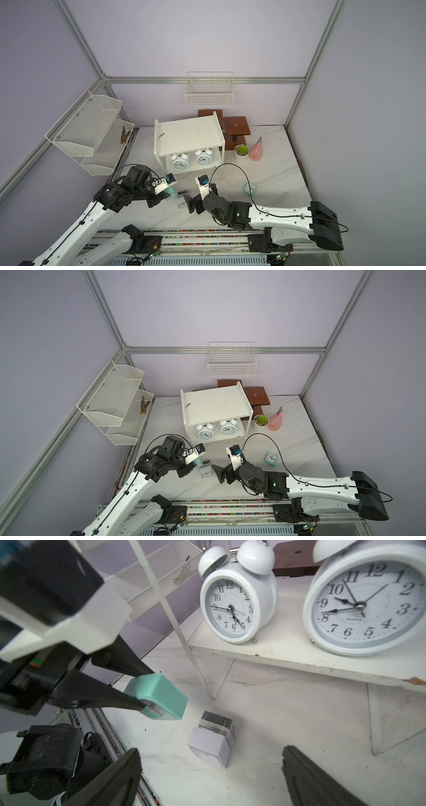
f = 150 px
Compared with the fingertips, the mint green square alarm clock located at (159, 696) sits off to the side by 5.9cm left.
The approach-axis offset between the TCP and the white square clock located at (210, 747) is 9.8cm.
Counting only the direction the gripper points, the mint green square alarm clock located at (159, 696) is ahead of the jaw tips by 7.4cm.
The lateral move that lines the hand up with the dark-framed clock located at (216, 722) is 0.9cm right.
